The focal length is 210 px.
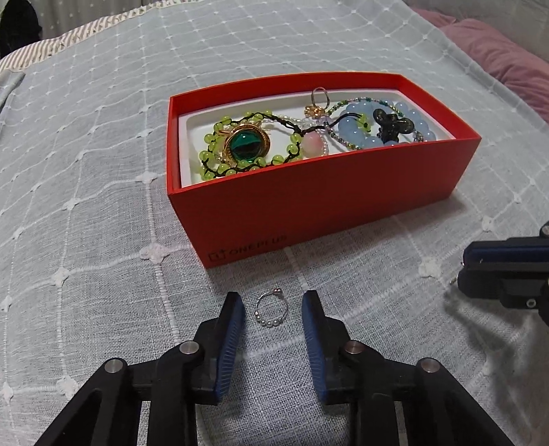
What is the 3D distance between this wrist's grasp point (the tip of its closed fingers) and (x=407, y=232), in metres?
0.086

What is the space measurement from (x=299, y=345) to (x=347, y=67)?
355mm

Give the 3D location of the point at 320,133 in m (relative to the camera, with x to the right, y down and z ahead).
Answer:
(0.025, -0.052, 0.125)

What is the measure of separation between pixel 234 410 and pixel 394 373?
0.065m

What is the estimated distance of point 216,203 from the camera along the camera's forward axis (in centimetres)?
9.0

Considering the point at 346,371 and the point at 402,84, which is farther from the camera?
the point at 402,84

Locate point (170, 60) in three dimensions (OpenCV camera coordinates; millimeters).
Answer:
(-179, -292, 324)

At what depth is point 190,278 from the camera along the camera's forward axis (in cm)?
11.7

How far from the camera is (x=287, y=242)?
0.124 meters

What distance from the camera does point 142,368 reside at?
0.215 ft

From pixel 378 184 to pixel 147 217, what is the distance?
0.433ft

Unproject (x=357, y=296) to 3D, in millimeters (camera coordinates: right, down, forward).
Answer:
(40, 32, 111)

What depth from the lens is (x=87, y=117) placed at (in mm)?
227

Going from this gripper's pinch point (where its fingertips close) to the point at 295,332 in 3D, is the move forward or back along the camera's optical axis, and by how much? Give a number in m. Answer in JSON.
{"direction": "back", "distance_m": 0.028}

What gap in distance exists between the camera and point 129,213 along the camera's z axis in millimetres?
139

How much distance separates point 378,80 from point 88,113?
34.4 cm

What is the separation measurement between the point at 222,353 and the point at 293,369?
0.036 m

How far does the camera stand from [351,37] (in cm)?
38.8

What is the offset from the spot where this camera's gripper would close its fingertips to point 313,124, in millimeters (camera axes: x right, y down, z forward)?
(23, -95, 0)

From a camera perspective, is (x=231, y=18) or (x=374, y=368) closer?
(x=374, y=368)

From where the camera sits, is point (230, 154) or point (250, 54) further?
point (250, 54)

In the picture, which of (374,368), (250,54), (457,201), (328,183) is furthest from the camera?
(250,54)

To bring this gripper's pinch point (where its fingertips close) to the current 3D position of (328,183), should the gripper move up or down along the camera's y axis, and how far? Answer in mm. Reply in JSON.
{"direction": "up", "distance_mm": 54}

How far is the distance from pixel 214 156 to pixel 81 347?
4.84 inches

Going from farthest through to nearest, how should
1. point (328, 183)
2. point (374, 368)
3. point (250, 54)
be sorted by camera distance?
point (250, 54) → point (328, 183) → point (374, 368)

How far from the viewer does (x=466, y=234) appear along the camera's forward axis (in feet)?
0.421

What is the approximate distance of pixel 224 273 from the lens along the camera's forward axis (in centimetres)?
11.9
